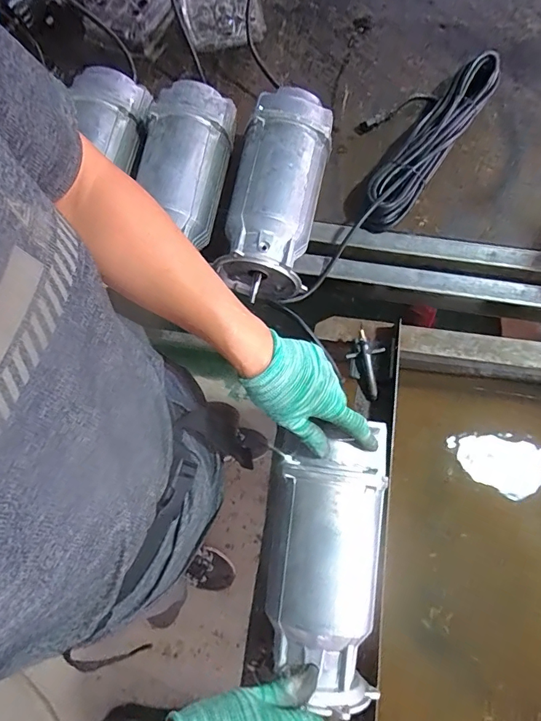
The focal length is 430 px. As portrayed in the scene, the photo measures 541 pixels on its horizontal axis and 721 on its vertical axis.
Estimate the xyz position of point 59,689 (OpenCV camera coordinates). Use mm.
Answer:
(-604, 944, 1238)

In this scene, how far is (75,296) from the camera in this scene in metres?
0.251

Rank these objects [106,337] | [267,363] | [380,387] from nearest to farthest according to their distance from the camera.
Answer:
[106,337] < [267,363] < [380,387]

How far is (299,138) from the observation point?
61.2cm

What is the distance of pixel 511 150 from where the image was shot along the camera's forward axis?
2.480 ft

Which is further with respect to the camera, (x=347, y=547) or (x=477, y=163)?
(x=477, y=163)

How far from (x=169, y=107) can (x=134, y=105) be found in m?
0.066

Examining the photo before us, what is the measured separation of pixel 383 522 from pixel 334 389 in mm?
179

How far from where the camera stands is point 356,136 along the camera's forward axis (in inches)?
30.29

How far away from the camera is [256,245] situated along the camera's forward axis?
22.99 inches

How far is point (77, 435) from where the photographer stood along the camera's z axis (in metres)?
0.264

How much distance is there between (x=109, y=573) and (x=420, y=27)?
1063 millimetres

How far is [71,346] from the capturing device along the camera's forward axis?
0.250m

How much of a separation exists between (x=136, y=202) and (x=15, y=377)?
25.1 cm

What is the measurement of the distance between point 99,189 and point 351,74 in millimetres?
674

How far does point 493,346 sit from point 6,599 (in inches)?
25.10

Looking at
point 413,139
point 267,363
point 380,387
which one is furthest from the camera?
point 413,139

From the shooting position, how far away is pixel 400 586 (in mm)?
736

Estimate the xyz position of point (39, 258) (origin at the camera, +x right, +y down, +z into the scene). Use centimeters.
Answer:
(-12.2, -5.4, 22.8)

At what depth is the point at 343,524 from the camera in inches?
18.29

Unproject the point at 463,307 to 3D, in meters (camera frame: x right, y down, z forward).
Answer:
(0.308, -0.085, 0.691)

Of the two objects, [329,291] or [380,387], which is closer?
[380,387]

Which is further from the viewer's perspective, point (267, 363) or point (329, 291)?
point (329, 291)
